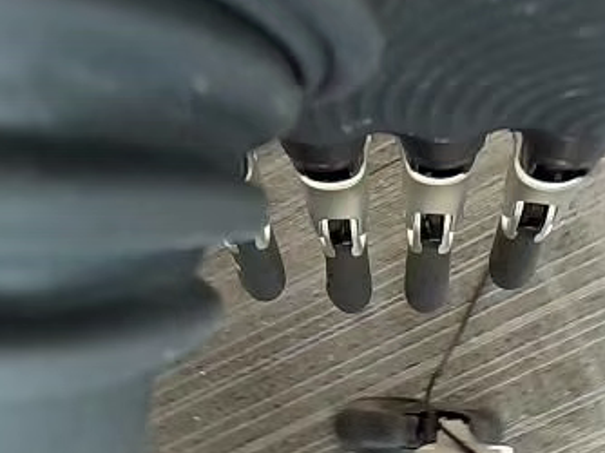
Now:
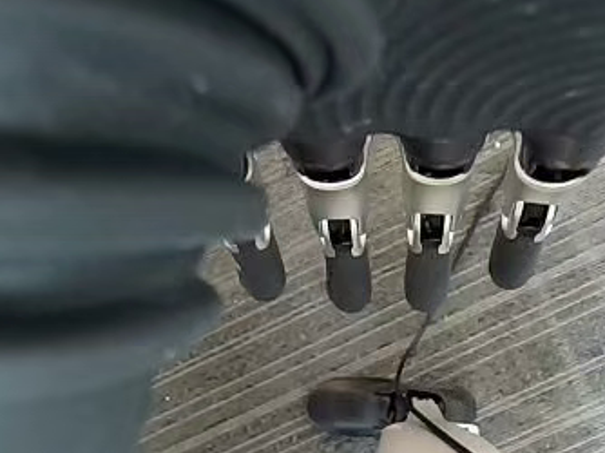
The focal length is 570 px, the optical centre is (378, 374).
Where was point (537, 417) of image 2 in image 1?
[564, 437]
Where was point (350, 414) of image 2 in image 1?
[378, 433]
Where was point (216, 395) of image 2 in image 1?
[245, 415]
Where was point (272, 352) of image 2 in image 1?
[300, 372]
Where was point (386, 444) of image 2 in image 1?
out of view
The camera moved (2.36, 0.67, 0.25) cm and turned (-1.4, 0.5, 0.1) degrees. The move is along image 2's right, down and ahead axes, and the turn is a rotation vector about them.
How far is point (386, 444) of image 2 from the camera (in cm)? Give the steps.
Same point in image 1: out of view, so can't triangulate
Depth ≈ 46.2 cm
